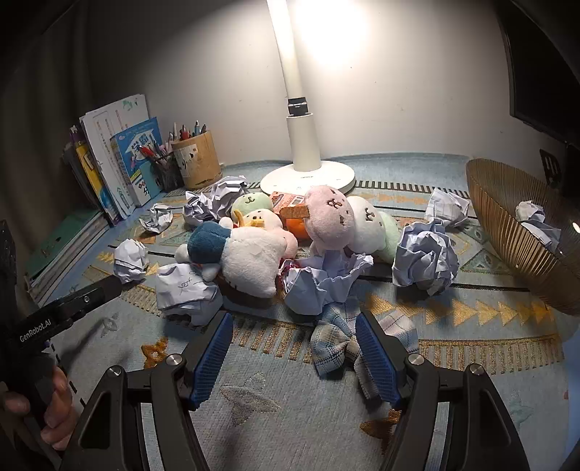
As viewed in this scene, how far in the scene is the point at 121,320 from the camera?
7.80 inches

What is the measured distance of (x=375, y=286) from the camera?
187 millimetres

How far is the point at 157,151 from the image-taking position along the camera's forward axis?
0.462 meters

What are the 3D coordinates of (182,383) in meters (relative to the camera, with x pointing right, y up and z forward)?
(-0.040, -0.046, 0.065)

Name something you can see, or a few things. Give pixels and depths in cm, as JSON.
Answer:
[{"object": "opened sheet", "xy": [323, 286], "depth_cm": 15.6}]

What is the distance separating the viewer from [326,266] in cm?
16.7

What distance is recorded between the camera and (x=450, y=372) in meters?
0.064

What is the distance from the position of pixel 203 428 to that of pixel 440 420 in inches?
6.31

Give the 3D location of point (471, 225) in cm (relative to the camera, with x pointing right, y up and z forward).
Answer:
(23.6, 4.1, 22.3)

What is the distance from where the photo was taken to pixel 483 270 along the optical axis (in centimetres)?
16.9

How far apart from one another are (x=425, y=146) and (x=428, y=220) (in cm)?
21.7

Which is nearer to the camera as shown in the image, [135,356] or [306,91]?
[135,356]

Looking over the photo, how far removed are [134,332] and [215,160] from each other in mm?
398

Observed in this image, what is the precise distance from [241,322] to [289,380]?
0.217 ft

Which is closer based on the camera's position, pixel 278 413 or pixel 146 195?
pixel 278 413

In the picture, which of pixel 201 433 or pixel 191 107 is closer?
pixel 201 433

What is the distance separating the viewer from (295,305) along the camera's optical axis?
151mm

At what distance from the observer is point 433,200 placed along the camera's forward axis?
228 mm
